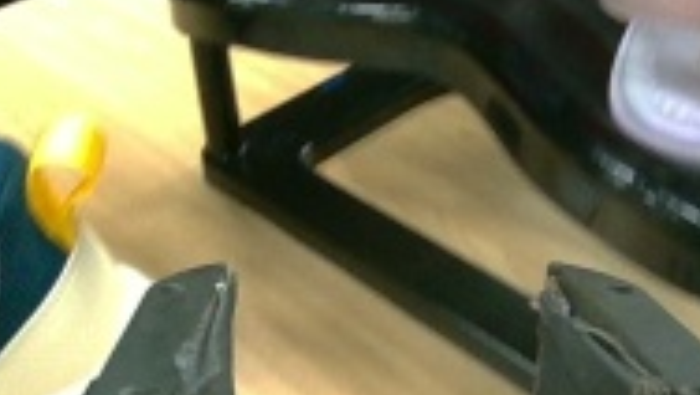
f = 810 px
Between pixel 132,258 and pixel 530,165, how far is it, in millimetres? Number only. 184
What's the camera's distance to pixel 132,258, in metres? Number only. 0.33
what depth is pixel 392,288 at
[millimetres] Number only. 301
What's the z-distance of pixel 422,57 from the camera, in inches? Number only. 10
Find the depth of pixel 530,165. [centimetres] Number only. 21
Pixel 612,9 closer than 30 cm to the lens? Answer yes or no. Yes
